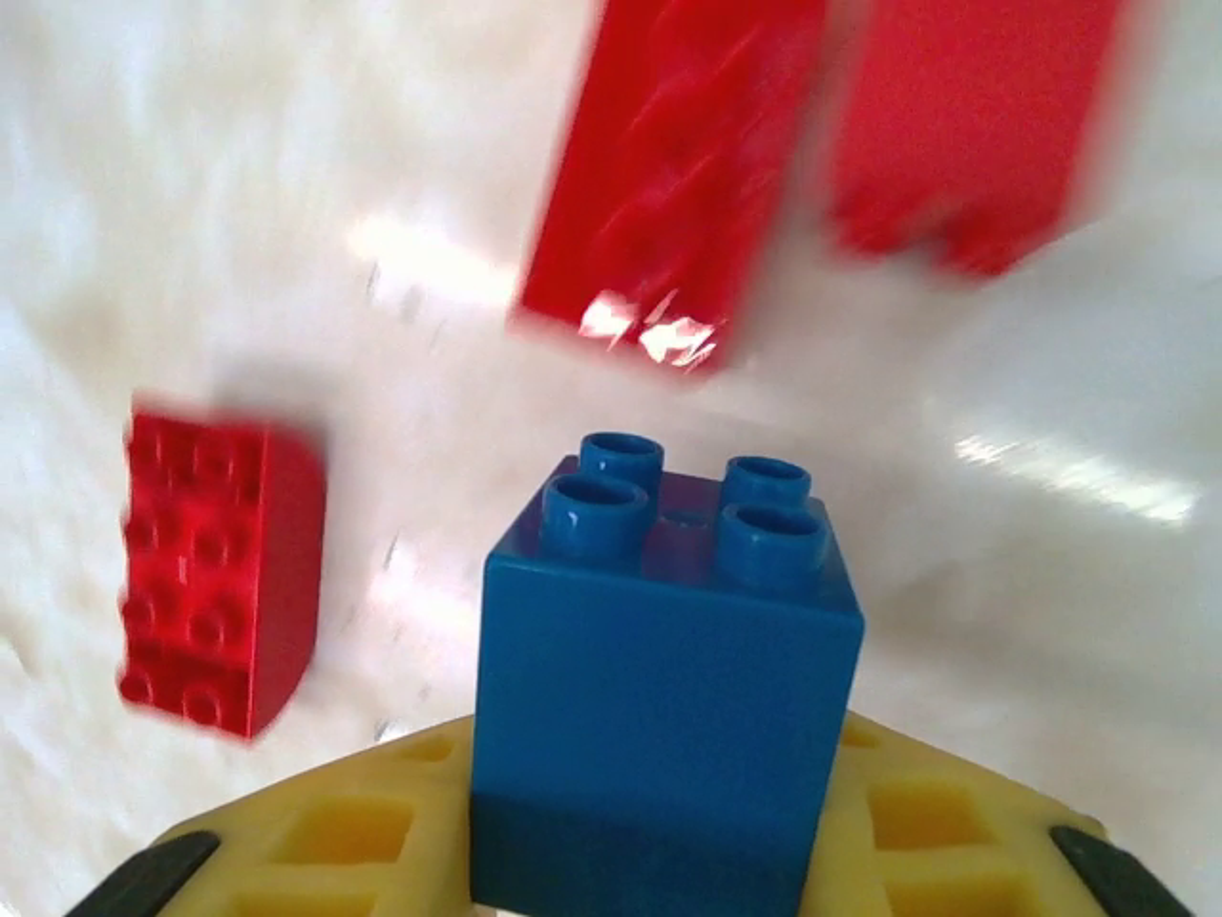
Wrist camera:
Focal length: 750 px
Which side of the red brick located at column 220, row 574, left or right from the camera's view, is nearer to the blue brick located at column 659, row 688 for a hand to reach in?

Right.

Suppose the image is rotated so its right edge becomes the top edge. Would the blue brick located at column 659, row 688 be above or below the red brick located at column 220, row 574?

Above.

